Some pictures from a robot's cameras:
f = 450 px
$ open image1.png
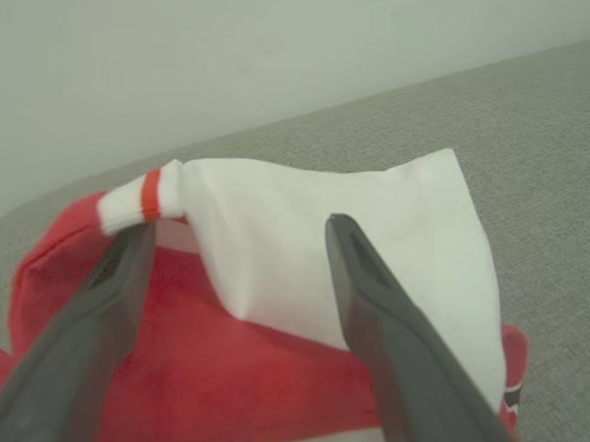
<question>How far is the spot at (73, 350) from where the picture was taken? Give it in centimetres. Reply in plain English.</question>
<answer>Around 7.2 centimetres.</answer>
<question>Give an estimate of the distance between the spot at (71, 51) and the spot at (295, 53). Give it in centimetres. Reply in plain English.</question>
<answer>Best guess: 18.5 centimetres.</answer>
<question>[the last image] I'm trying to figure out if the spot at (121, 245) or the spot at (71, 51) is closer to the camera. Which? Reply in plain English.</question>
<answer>The spot at (121, 245) is nearer the lens.</answer>
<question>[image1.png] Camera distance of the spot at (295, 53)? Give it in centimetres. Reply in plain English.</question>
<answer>39.6 centimetres or so.</answer>
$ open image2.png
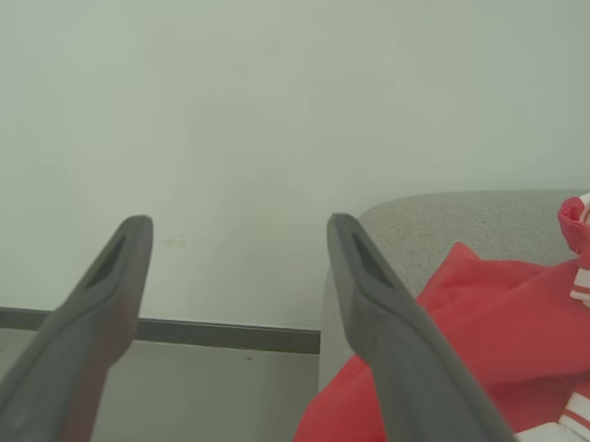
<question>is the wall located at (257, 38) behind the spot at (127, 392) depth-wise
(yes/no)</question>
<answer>No</answer>
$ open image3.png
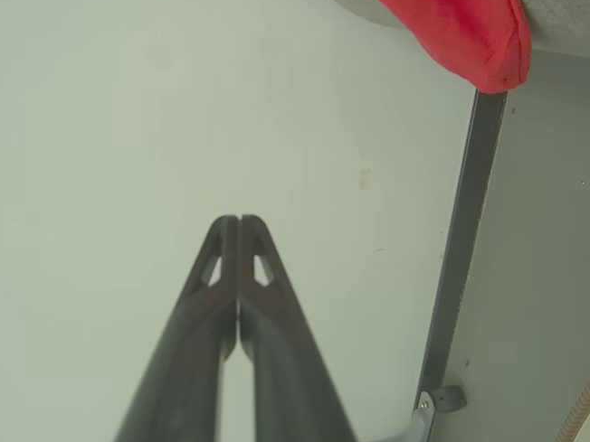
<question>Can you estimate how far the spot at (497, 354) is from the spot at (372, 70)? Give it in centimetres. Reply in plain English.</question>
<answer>approx 49.8 centimetres</answer>
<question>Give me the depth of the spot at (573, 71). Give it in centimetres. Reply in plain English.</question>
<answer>Roughly 55.1 centimetres from the viewpoint.</answer>
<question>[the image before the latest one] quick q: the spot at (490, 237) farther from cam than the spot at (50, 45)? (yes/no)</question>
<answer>No</answer>
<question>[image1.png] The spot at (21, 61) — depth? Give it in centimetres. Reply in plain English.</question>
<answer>31.1 centimetres.</answer>
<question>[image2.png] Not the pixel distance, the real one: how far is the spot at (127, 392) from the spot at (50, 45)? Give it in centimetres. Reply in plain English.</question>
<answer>About 50.3 centimetres, straight-line.</answer>
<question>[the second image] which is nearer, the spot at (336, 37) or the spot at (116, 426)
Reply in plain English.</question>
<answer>The nearer one is the spot at (336, 37).</answer>
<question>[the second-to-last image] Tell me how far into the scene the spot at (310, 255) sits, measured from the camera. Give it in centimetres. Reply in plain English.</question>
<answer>62.8 centimetres, roughly.</answer>
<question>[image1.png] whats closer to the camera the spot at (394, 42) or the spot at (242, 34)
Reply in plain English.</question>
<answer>The spot at (242, 34) is in front.</answer>
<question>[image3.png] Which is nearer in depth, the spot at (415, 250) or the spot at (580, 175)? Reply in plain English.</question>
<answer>Going with the spot at (580, 175).</answer>
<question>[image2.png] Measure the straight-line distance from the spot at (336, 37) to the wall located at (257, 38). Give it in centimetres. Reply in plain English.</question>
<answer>They're about 8.5 centimetres apart.</answer>
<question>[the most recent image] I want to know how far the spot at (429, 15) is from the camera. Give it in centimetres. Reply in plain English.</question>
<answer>22.9 centimetres.</answer>
